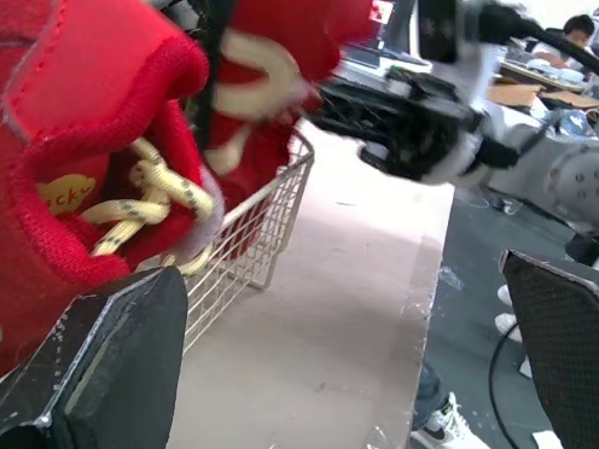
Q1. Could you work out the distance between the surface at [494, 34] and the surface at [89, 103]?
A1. Best guess: 24.0 centimeters.

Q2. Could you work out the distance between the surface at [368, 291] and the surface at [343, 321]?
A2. Best guess: 4.4 centimeters.

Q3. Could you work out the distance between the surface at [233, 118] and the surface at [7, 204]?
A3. Best guess: 14.8 centimeters.

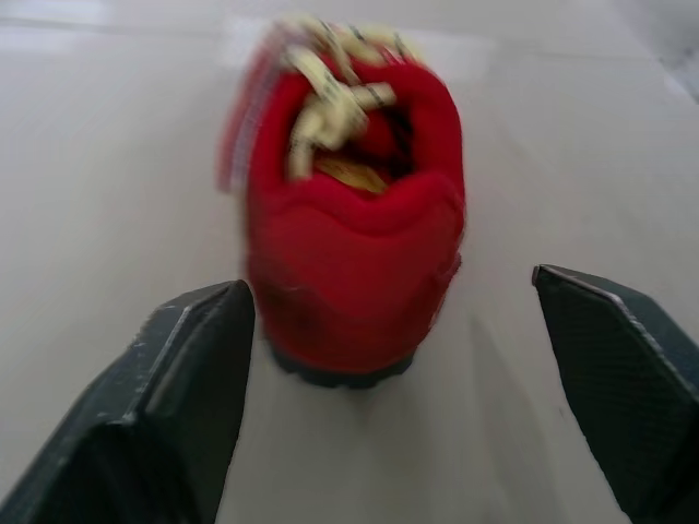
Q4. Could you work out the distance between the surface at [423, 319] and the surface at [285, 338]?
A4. Best guess: 3.3 centimeters.

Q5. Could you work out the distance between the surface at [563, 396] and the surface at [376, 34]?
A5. Best guess: 10.6 centimeters.

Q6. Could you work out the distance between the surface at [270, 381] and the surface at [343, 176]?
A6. Best guess: 5.5 centimeters.

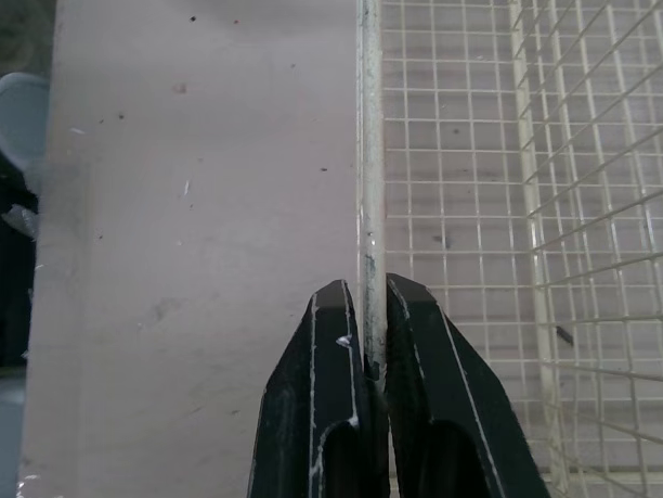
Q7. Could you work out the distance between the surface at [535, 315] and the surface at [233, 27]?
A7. Best guess: 18.4 centimeters.

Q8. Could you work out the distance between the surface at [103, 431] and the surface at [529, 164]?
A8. Best guess: 20.7 centimeters.

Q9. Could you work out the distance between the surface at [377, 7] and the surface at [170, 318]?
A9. Best guess: 13.6 centimeters.

